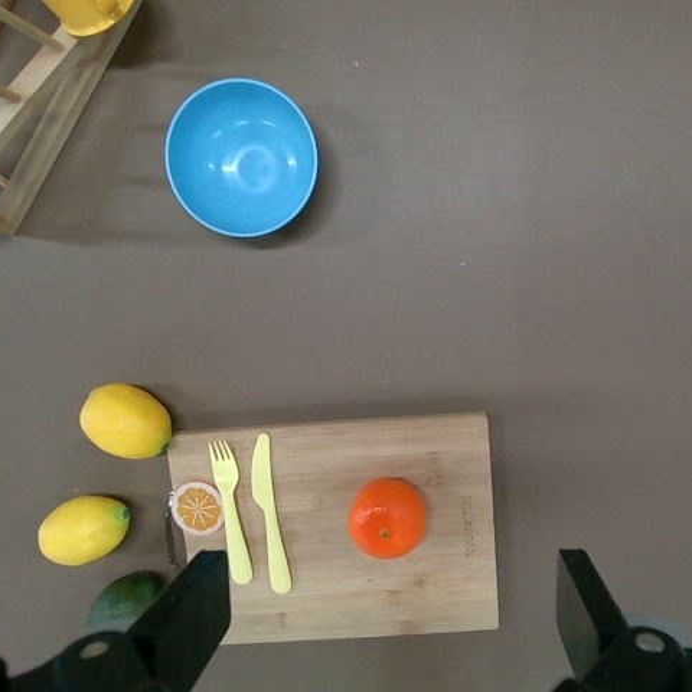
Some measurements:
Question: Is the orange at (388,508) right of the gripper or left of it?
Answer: Left.

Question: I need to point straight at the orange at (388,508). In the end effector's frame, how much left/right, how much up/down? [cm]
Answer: Left 2.9 cm, down 11.4 cm.

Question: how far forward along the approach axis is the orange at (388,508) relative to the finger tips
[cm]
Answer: 34.8 cm.

